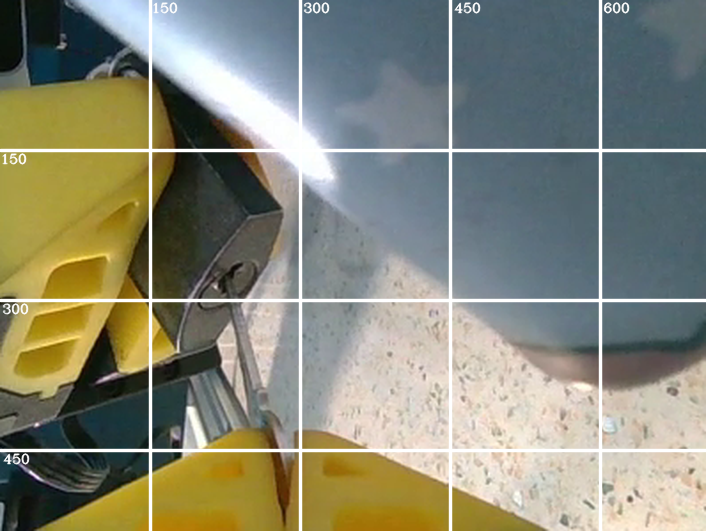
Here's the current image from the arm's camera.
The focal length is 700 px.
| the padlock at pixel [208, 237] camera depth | 4 inches |
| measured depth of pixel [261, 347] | 18 inches |
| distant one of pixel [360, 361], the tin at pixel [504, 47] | Pixel [360, 361] |
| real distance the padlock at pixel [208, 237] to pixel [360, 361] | 8 inches |
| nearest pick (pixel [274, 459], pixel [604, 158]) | Pixel [604, 158] |
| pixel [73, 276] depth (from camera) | 4 inches |
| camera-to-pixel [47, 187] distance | 4 inches |
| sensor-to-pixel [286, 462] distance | 3 inches |
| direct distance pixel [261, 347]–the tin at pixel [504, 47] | 17 inches |
